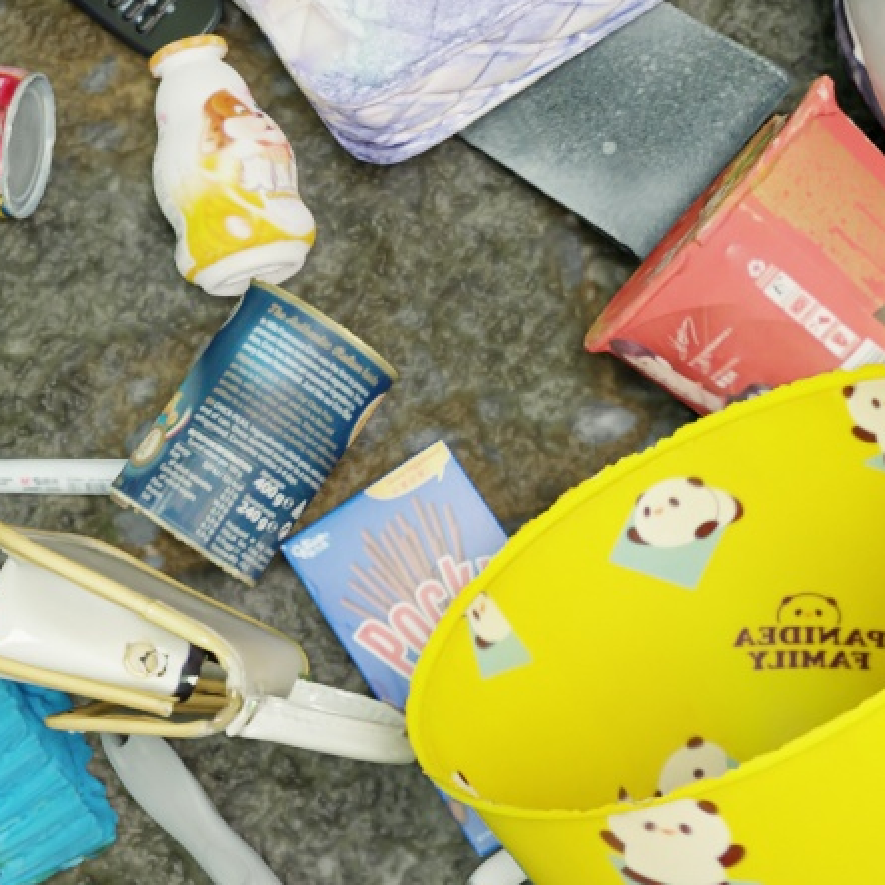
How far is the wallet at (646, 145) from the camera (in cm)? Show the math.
Endpoints: (707, 25), (551, 197)
Physical span ≈ 9.8 cm
Span in the image = sqrt((707 - 551)^2 + (197 - 25)^2) = 232 px
Focal length ≈ 1830 px
Distance = focal length * physical span / span in the image = 1830 * 9.8 / 232 = 77.3 cm
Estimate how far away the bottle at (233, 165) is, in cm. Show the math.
Endpoints: (188, 36), (264, 282)
Physical span ≈ 11.2 cm
Span in the image = sqrt((264 - 188)^2 + (282 - 36)^2) = 257 px
Distance = focal length * physical span / span in the image = 1830 * 11.2 / 257 = 79.8 cm
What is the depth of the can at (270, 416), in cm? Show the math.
Endpoints: (329, 316), (177, 539)
Physical span ≈ 11.4 cm
Span in the image = sqrt((329 - 177)^2 + (539 - 316)^2) = 270 px
Distance = focal length * physical span / span in the image = 1830 * 11.4 / 270 = 77.3 cm
